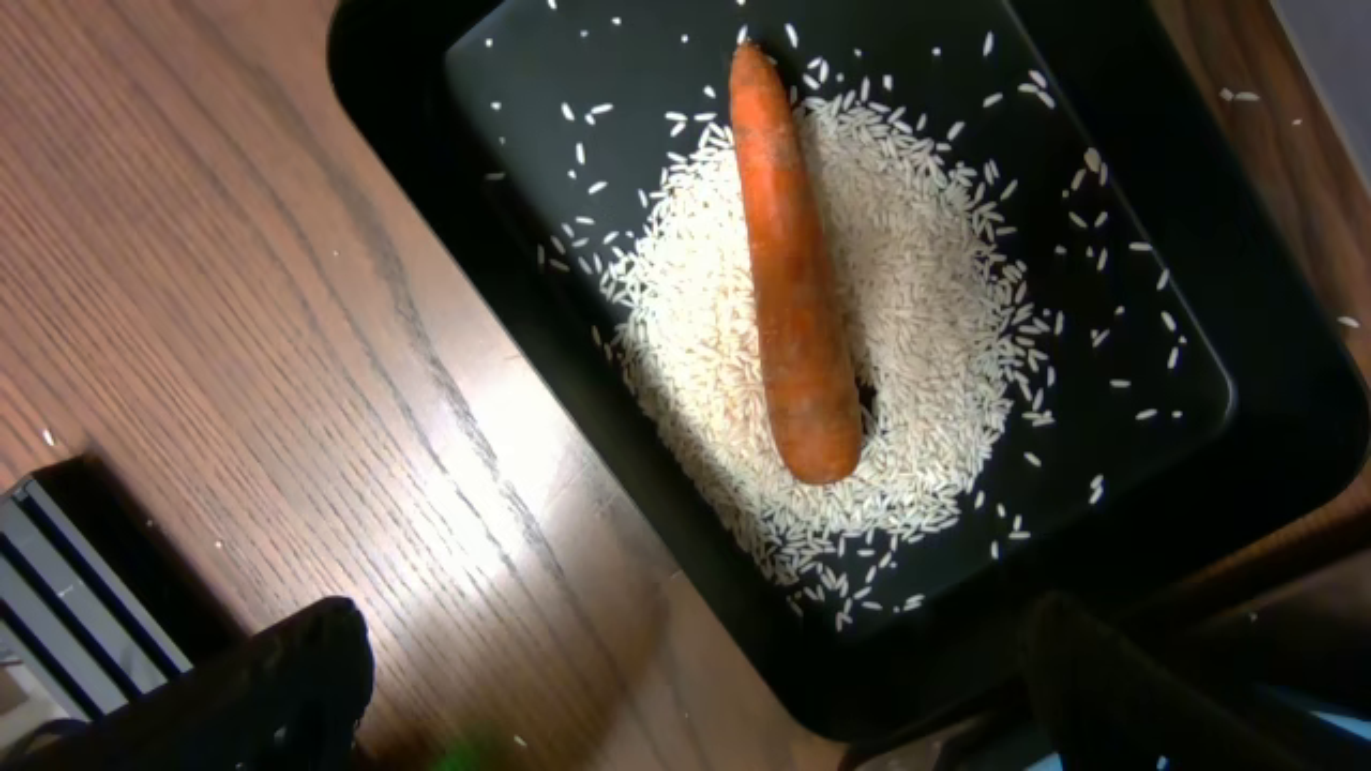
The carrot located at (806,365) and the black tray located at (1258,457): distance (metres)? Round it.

Approx. 0.15 m

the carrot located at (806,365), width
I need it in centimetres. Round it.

Approx. 2 cm

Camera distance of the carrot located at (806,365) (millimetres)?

Approx. 207 mm

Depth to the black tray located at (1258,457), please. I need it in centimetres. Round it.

Approx. 22 cm

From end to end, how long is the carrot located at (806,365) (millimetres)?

Approx. 131 mm

